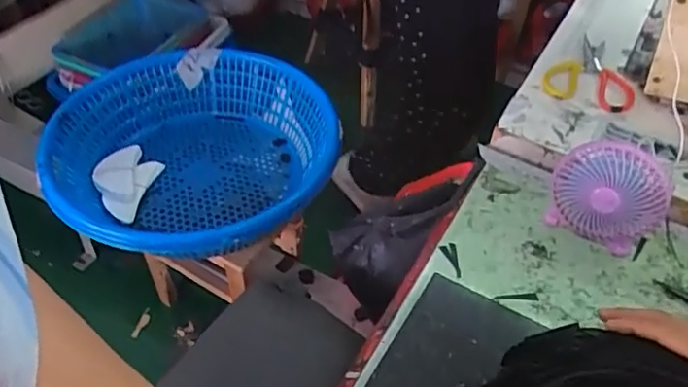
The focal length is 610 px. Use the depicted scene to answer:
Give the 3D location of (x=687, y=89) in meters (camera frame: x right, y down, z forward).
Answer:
(0.526, -0.158, 0.932)

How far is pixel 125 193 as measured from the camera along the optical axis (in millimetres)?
1166

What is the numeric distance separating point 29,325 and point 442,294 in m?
0.508

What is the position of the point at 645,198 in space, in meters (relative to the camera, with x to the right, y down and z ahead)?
(0.364, 0.006, 0.735)

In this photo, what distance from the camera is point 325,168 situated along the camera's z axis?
121.5cm

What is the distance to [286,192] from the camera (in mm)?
1213

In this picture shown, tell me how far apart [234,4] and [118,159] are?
1.055m

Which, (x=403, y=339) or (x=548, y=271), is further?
(x=548, y=271)

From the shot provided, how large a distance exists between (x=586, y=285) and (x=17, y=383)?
0.646 m

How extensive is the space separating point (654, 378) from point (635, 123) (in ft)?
1.673

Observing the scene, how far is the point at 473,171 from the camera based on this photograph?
0.880 metres

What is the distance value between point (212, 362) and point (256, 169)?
466mm

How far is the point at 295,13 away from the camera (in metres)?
2.449

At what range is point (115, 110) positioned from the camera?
1272 mm

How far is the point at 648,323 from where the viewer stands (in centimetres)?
56.8

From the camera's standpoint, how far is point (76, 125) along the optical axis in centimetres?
119.3

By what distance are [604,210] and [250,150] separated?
0.755 meters

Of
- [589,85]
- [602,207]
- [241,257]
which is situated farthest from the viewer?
[241,257]

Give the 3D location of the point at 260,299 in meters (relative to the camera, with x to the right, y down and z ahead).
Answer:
(-0.120, 0.154, 0.881)

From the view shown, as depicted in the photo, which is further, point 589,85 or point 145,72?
point 145,72

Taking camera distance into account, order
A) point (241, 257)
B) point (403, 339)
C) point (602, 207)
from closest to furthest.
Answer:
point (403, 339), point (602, 207), point (241, 257)

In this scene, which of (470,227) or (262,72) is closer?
(470,227)

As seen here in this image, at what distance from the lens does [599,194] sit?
737 mm
